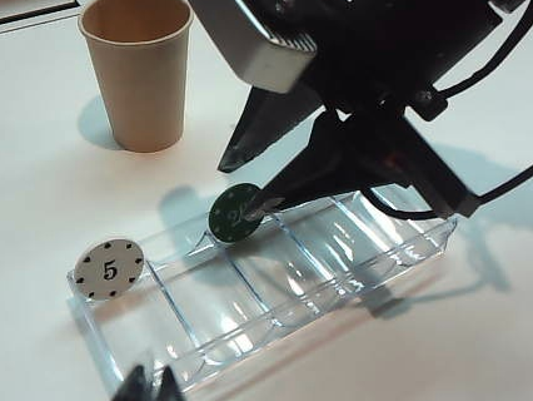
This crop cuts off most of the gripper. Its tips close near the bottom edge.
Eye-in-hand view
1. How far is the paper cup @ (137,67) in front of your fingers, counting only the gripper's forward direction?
26.9 cm.
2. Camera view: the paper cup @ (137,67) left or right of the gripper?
Left.
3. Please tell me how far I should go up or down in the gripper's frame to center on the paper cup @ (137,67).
Down by 3.9 cm.
